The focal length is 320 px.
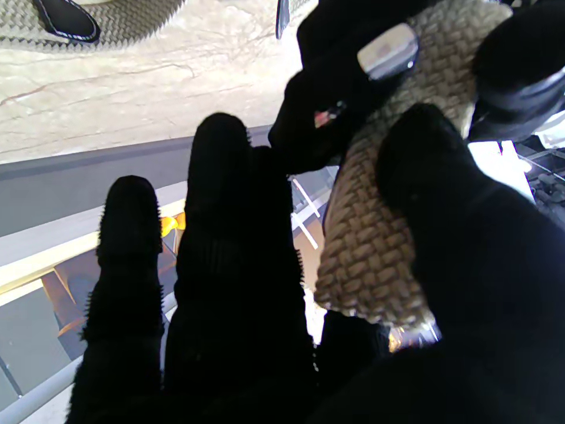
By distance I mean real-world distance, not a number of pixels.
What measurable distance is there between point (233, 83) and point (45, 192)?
0.957 feet

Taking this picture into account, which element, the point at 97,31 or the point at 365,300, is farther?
the point at 97,31

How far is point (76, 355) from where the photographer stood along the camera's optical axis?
12.93 inches

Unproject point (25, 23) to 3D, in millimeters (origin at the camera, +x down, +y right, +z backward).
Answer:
(-103, -141, -163)

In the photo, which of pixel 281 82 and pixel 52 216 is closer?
pixel 52 216

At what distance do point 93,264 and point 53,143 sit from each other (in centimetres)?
15.5

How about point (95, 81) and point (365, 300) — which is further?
point (95, 81)

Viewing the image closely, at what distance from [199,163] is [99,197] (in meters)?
0.413

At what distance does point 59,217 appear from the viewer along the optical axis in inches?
14.86

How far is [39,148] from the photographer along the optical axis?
35.8 centimetres

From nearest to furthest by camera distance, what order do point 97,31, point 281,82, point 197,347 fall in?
point 197,347
point 97,31
point 281,82

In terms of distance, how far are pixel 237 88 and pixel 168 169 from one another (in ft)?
0.612

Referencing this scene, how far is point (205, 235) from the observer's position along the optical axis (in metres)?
0.090

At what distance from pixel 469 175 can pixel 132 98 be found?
1.231ft

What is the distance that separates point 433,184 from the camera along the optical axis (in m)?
0.070

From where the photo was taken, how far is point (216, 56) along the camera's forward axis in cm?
35.6

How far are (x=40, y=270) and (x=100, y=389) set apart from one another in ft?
1.114

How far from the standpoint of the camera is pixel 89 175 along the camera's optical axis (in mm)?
434

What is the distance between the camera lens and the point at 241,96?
0.546m

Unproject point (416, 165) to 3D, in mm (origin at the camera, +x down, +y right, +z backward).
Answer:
(-11, 30, -76)

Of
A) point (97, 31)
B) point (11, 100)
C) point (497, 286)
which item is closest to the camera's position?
point (497, 286)

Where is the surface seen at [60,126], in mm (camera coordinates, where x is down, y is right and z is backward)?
(-95, -246, -335)

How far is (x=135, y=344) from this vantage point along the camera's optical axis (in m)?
0.095
